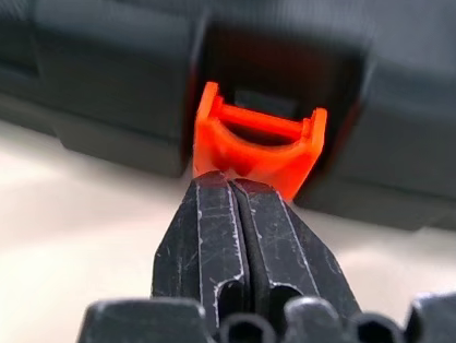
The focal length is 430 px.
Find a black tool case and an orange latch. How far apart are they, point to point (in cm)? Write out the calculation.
Black tool case: pixel (83, 30), depth ≈ 9.3 cm
Orange latch: pixel (282, 164), depth ≈ 9.6 cm
Offset across the image ≈ 5.2 cm
Depth offset = 9.6 − 9.3 = 0.3 cm
Straight-line distance = √(offset across the image² + depth offset²) = √(5.2² + 0.3²) = 5.2 cm
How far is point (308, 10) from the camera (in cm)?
9.4
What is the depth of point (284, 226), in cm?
7.3
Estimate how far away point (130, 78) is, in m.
0.099
